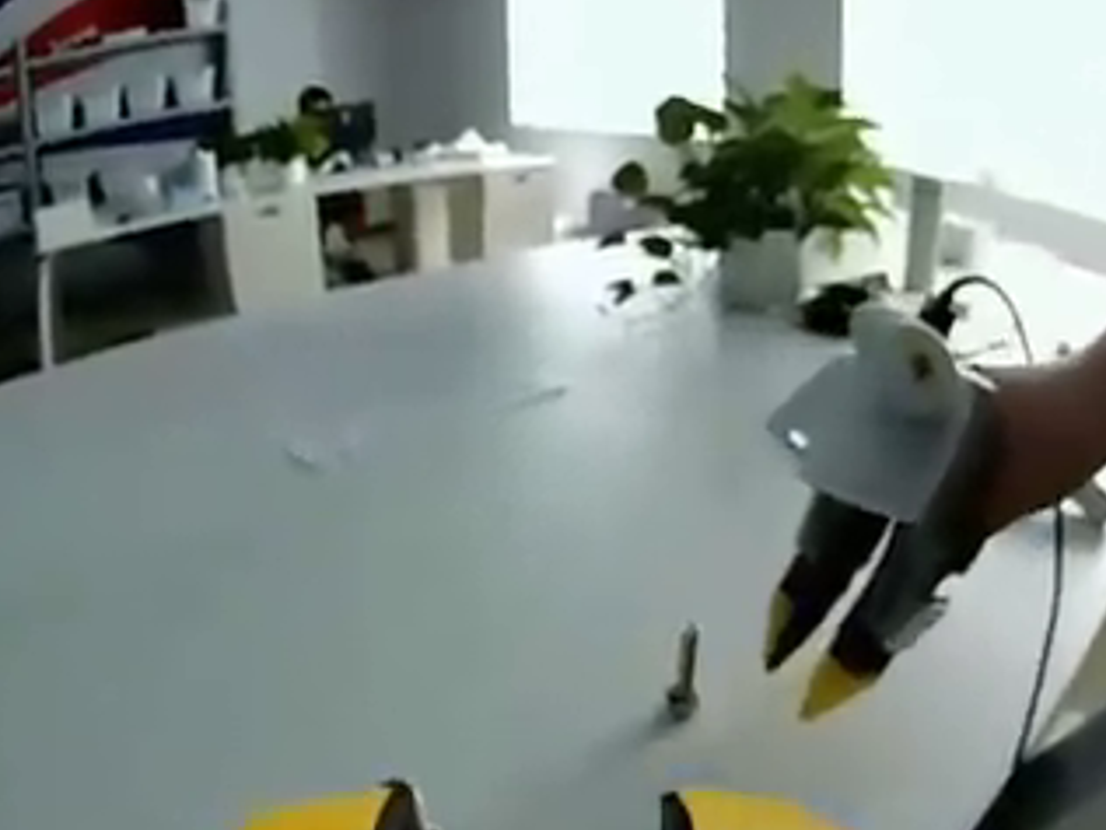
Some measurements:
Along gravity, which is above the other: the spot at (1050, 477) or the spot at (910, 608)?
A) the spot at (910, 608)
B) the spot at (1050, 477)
B)

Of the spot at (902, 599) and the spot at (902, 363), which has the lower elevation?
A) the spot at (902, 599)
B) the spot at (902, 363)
A)

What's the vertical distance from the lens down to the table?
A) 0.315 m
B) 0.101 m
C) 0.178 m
A)

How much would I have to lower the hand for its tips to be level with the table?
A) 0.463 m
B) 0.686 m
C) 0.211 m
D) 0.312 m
C)

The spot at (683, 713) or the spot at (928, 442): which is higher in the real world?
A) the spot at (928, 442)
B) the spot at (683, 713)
A)

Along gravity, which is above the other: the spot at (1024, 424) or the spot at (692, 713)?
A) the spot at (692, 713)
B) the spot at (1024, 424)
B)

